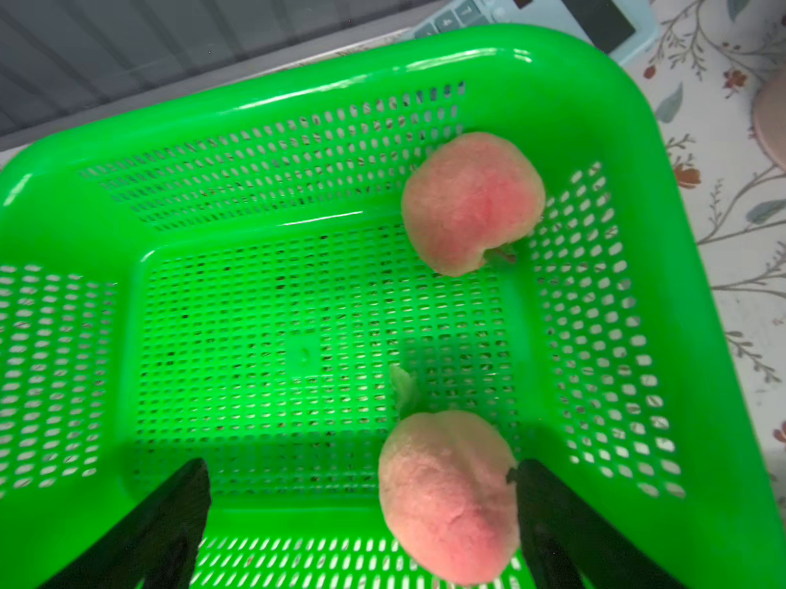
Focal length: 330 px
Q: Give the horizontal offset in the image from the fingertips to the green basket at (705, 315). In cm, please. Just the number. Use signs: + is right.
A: 12.1
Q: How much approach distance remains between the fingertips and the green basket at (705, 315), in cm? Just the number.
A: 4.0
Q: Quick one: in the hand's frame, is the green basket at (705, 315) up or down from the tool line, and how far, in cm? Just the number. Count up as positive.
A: 2.7
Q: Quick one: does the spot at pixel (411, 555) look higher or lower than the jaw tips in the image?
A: lower
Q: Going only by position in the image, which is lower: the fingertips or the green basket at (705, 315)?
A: the fingertips
